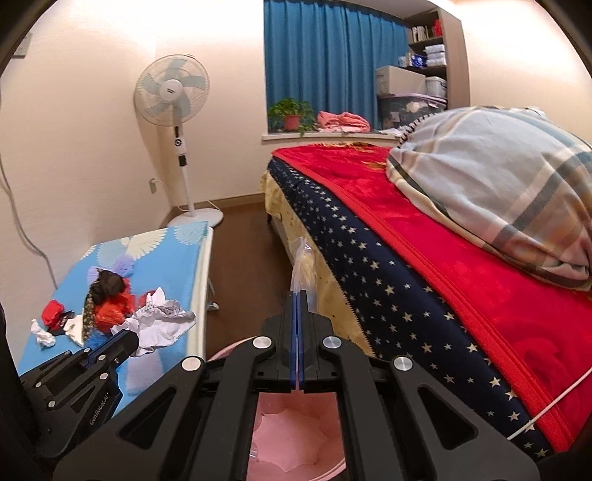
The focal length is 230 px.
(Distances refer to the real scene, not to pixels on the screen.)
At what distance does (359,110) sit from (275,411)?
8.454 ft

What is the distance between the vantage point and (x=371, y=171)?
1.849ft

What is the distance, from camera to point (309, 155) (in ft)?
2.647

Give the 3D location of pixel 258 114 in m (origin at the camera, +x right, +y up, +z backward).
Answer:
(-0.257, 0.892, -1.382)

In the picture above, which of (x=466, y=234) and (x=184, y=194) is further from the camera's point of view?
(x=184, y=194)

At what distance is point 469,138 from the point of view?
9.77 inches

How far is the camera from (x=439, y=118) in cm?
40.1

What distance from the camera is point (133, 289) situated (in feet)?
1.264

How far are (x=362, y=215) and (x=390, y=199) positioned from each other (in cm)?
7.3

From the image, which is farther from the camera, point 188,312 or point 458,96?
point 458,96

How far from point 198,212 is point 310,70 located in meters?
1.759

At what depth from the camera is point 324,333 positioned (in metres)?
0.089

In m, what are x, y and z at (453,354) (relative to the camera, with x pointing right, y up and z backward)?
(0.137, -0.097, -0.145)

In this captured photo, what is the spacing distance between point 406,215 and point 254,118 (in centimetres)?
142.9

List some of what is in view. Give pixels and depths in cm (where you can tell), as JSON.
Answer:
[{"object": "clear plastic bag", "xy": [304, 266]}, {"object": "pink bin", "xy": [296, 426], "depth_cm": 40.0}, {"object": "bed", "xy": [426, 266], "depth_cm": 21.8}]

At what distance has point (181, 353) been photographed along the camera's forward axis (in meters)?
0.259

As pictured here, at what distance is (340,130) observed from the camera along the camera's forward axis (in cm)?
157.6

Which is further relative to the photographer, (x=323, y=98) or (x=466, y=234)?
(x=323, y=98)
